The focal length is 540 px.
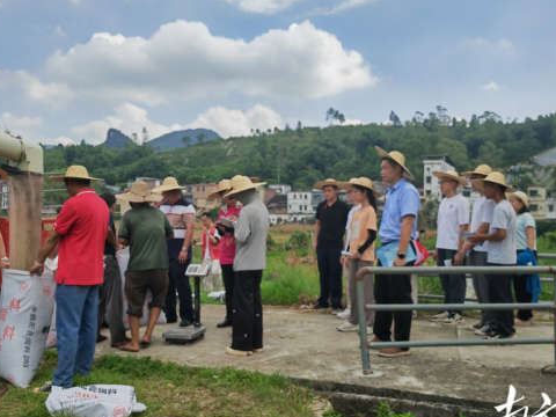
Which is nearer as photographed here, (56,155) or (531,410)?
(531,410)

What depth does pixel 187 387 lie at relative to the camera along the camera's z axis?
173 inches

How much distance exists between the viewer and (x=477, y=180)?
6.08 m

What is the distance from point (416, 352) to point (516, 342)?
1.09 metres

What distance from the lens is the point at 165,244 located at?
5510mm

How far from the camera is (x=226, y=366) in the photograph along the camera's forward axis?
4.76 metres

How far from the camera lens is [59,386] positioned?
4.12 meters

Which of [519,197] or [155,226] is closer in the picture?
[155,226]

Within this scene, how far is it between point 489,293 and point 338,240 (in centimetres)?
256

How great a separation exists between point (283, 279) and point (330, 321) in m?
3.23

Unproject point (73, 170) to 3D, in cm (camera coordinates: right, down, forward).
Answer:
(-175, -32, 448)

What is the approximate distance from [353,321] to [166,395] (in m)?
2.85

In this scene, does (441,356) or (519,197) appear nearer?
(441,356)

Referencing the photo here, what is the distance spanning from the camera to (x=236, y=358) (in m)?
5.13

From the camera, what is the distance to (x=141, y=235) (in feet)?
17.5

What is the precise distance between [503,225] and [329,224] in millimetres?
2617

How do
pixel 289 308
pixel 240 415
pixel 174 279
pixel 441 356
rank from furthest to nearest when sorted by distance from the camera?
pixel 289 308 > pixel 174 279 > pixel 441 356 > pixel 240 415

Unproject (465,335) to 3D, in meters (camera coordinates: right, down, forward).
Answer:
(2.05, 1.39, 6.06)

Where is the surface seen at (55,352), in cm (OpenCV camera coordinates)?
(-225, 146, 529)

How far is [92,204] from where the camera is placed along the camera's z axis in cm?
432

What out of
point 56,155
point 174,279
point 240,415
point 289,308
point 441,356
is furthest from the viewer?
point 56,155

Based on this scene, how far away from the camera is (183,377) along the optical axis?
15.1 ft

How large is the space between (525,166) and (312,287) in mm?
76949
